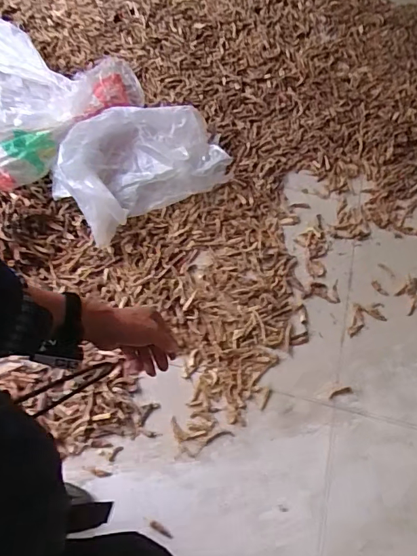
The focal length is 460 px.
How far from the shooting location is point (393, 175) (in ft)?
5.711

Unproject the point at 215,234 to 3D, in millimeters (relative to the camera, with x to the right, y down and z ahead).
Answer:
(26, -151, 1575)

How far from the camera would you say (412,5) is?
2.133 meters

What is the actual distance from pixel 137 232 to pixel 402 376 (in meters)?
0.963

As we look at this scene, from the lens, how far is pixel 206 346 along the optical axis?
1410 mm

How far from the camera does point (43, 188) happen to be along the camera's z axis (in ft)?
5.058

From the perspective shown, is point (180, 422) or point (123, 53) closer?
point (180, 422)

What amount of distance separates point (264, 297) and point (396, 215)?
613 millimetres

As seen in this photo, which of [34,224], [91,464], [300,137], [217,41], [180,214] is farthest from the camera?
[217,41]

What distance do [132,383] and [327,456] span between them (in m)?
0.601

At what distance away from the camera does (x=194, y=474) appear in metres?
1.274

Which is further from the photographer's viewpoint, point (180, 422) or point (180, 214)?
point (180, 214)

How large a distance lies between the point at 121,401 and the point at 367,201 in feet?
3.657

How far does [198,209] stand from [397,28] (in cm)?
138.7

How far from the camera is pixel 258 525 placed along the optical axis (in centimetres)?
123.5

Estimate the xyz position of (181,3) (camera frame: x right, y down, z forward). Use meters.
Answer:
(-0.117, -1.186, 1.962)

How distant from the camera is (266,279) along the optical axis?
152.5 cm

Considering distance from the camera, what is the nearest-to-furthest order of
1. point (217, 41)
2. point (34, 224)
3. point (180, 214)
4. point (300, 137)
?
point (34, 224)
point (180, 214)
point (300, 137)
point (217, 41)

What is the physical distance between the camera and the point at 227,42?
1.956 m

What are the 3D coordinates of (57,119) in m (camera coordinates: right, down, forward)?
(-0.524, -0.551, 1.591)

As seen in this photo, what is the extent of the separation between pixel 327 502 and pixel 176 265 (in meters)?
0.819

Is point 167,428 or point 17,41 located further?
point 17,41

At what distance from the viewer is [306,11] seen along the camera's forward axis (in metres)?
2.100
